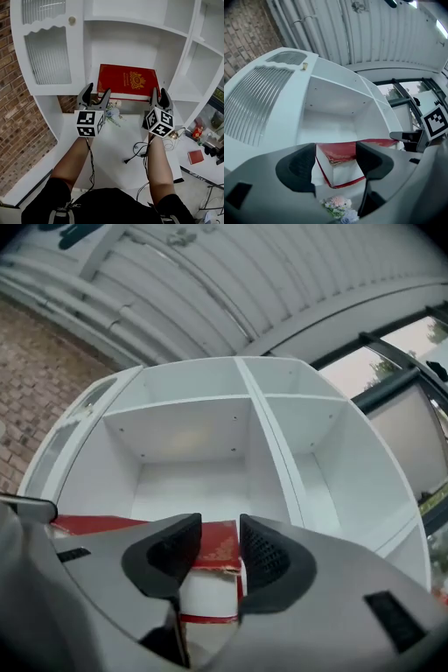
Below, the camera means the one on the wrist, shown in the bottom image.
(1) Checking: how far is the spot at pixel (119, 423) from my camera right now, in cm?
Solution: 30.5 cm.
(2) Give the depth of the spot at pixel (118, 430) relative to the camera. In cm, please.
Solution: 32.1 cm.
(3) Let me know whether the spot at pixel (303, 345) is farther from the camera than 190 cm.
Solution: No.
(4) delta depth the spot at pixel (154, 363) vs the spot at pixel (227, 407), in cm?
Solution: 65.3 cm.
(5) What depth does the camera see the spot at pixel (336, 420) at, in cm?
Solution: 33.6 cm.
